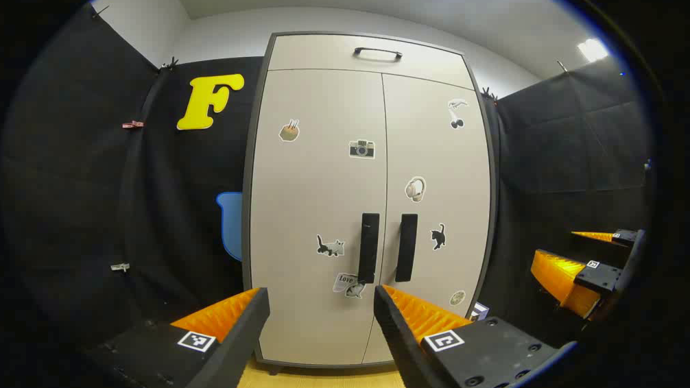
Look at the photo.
depth of the shoe cabinet seen at (363, 211) (cm) = 39.9
depth of the surface at (266, 67) (cm) = 39.2
the surface at (245, 219) distance from lens (cm) = 37.4
sensor-to-surface at (319, 274) distance (cm) = 38.8
deeper of the surface at (368, 139) and the surface at (199, 95) = surface at (199, 95)
distance from camera to the surface at (363, 177) (cm) = 40.2
